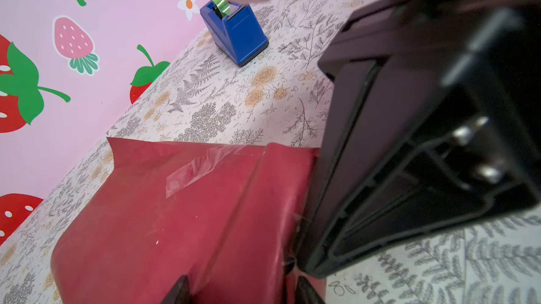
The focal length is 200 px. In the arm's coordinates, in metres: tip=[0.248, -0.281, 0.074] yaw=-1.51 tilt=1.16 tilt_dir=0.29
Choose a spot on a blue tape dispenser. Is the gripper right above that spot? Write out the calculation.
Blue tape dispenser: pixel (239, 36)
Going straight down, the gripper lands at: (242, 288)
Error right in the image ≈ -0.017 m
Error up in the image ≈ 0.330 m
Image right, in the arm's axes = (cos(yaw), sin(yaw)) = (cos(-1.51), sin(-1.51)) = (0.061, -0.998)
Image up, in the arm's axes = (-sin(yaw), cos(yaw)) = (0.998, 0.061)
Move = error right · image right + error up · image up = -0.017 · (0.061, -0.998) + 0.330 · (0.998, 0.061) = (0.328, 0.037) m
New position = tip + move = (0.248, -0.281) + (0.328, 0.037) = (0.576, -0.244) m
Distance to move = √(0.328² + 0.037²) = 0.330 m
Lined up (within 0.02 m)? 0.330 ≥ 0.02, so no
